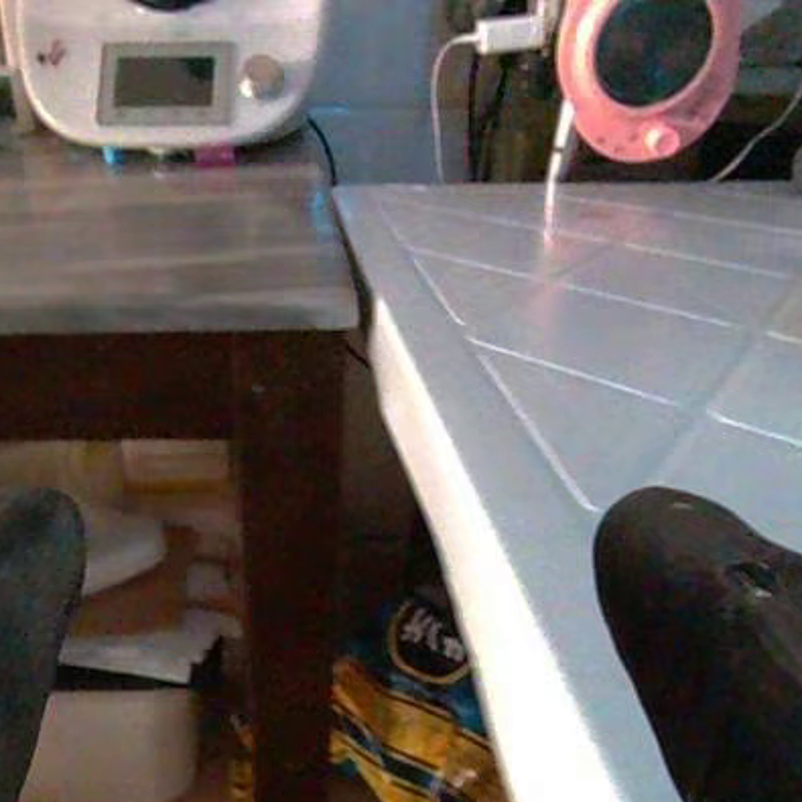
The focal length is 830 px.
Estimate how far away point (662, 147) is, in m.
0.631
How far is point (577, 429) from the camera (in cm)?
28.5
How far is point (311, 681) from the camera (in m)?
0.568
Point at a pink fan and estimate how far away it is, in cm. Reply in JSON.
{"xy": [646, 65], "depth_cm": 59.9}
